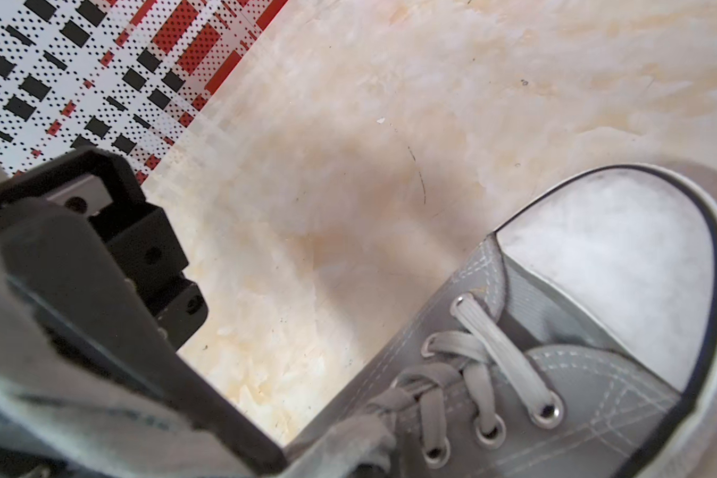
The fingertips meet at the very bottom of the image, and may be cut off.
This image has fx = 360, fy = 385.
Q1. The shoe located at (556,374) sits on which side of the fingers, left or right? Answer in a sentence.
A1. The shoe located at (556,374) lies to the gripper's right.

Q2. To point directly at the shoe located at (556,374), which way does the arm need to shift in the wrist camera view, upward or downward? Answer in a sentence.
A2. Going by the hand-eye camera, the hand must shift toward the shoe located at (556,374) up.

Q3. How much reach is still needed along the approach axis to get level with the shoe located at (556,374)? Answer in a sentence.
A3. The forward distance from the fingertips along the gripper's axis to the shoe located at (556,374) is 16 mm.

